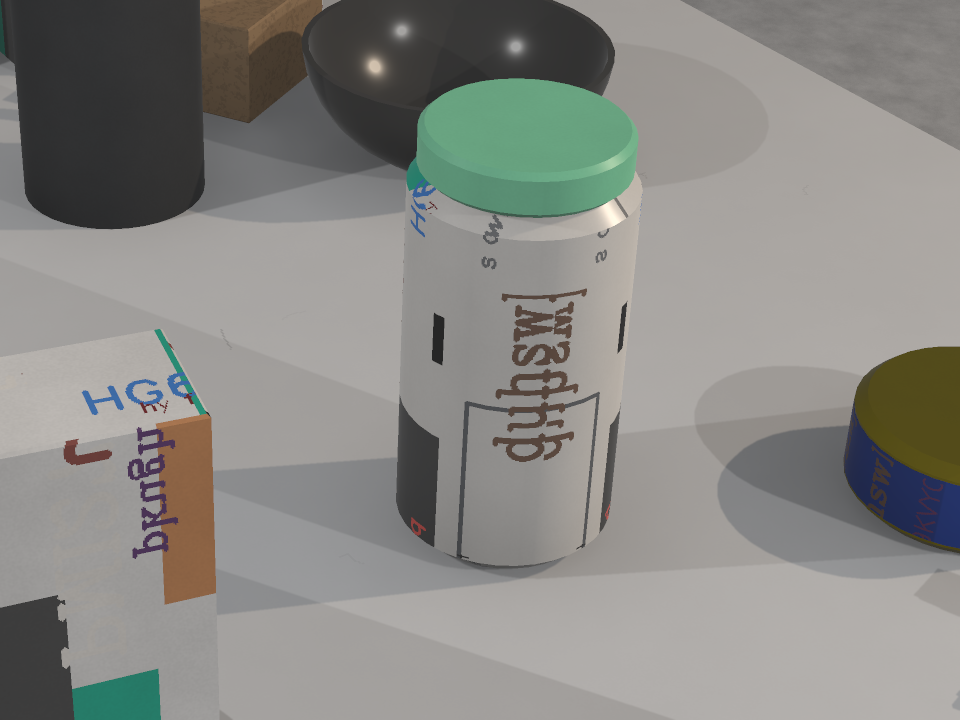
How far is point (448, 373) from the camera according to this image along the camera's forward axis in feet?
2.098

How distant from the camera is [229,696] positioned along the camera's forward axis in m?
0.623

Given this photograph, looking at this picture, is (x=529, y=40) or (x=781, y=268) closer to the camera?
(x=781, y=268)

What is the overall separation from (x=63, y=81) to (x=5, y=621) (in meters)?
0.401

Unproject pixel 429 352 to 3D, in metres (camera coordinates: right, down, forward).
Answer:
(-0.016, -0.002, 0.642)

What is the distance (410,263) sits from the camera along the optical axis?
2.092ft

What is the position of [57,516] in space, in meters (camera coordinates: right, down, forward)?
(-0.092, 0.034, 0.452)

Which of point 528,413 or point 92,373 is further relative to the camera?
point 528,413

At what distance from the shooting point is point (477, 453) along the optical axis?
2.132ft

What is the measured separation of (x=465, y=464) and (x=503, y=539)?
0.100 feet

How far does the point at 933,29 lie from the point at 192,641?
2.705 meters

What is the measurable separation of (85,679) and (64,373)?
0.238 feet

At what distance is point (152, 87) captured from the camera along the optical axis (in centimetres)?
82.8

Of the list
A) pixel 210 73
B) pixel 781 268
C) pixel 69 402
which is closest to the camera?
pixel 69 402

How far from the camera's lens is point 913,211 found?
35.52 inches

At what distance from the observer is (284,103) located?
96.1cm

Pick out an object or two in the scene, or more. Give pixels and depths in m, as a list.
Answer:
- bowl [439,59]: 0.965 m
- jar [515,319]: 0.621 m

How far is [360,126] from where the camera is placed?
871mm
